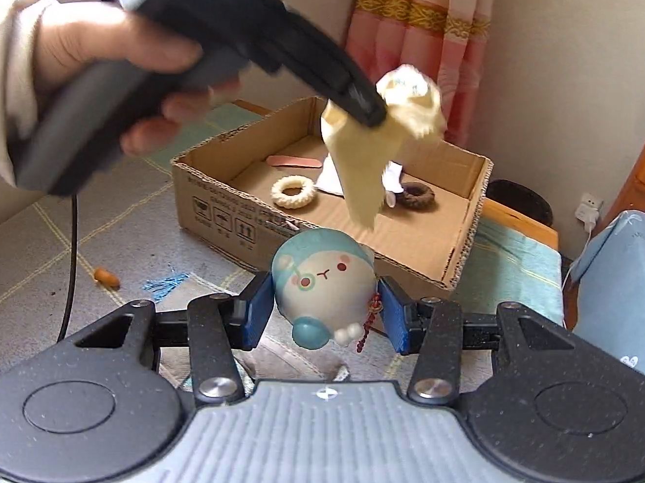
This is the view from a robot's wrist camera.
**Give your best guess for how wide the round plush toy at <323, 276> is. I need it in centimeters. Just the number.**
3.7

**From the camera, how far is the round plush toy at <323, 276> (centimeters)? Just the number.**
12.2

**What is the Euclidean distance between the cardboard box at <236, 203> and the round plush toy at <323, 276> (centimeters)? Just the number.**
17.1

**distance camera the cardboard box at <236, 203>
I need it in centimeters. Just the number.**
27.7

